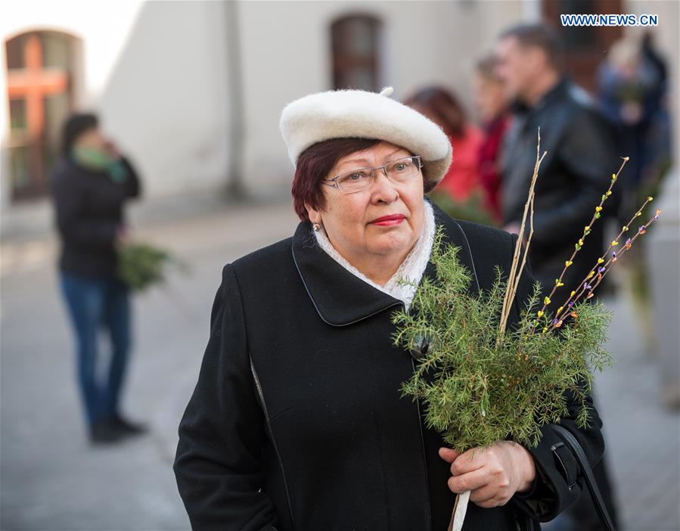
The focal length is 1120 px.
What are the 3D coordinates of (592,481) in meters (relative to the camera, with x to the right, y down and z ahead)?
(0.58, 0.49, 2.58)

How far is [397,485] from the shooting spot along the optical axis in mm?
2523

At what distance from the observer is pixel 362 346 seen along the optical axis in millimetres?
2555

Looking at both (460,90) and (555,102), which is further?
(460,90)

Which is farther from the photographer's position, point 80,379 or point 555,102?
point 80,379

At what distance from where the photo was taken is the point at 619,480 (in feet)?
18.3

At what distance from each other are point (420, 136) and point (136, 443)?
4.69 m

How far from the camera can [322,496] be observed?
8.39 feet

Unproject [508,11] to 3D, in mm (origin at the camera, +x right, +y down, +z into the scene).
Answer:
(2602, -3914, 17344)

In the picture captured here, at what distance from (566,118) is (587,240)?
53cm

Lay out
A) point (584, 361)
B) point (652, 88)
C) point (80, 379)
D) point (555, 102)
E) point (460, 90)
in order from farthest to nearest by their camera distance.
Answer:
point (460, 90), point (652, 88), point (80, 379), point (555, 102), point (584, 361)

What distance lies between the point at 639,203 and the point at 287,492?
5.88 metres

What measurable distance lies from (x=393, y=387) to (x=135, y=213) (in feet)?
43.6

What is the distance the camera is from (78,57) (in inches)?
596

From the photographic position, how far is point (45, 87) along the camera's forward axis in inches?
590

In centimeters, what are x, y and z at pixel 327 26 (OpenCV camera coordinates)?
(-20, -386, 1817)

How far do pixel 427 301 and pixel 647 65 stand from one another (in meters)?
11.4

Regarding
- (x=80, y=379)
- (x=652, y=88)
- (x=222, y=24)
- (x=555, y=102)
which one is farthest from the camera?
(x=222, y=24)

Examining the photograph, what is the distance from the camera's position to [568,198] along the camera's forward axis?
4758mm

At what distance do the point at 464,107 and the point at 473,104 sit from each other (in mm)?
257

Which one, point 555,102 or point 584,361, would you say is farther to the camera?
point 555,102

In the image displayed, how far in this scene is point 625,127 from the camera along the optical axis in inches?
518

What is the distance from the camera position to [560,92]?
4.91m
